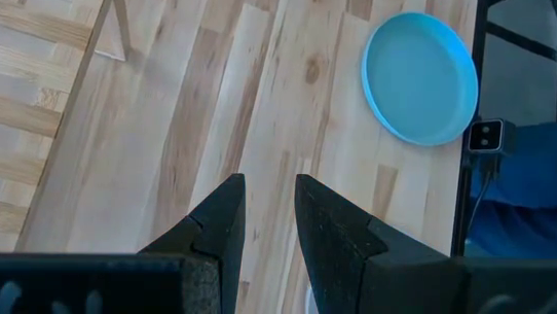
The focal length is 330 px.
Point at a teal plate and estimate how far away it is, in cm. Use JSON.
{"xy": [419, 77], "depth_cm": 47.3}
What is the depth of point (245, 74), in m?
0.404
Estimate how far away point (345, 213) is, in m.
0.077
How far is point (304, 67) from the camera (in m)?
0.428
